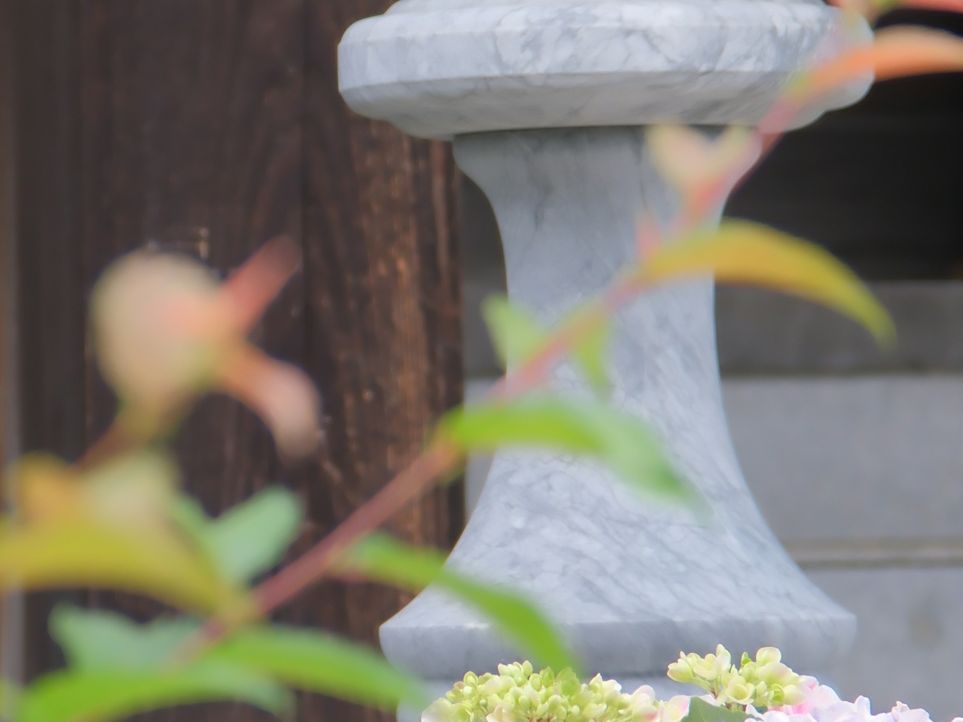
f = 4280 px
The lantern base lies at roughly 2.91 metres from the camera.
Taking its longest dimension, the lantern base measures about 0.38 metres.
